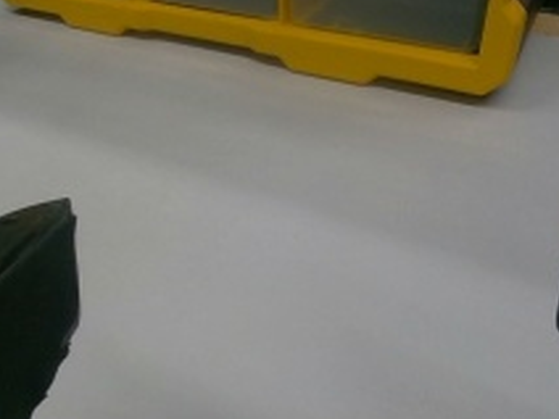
[request] Figure out the depth difference between the point at column 235, row 96 and the closer point at column 391, row 225
(in m) Roughly is fine. Digits only.
[reply] 0.09
[request] What is the true 3D distance from the point at column 88, row 409 to the point at column 523, row 101 in m? Roughly is fine. Digits only.
[reply] 0.27
[request] Could you estimate how far the point at column 352, row 230 is from the camera in m? Roughly is fine. Digits only.
[reply] 0.24
[request] If you measured straight from the point at column 235, row 96 to the point at column 391, row 225 with a ruler, what would you get in m? Roughly is fine. Digits only.
[reply] 0.14
[request] Give the depth of the point at column 88, row 409 relative to the camera. (in m) Roughly is fine. Digits only.
[reply] 0.18
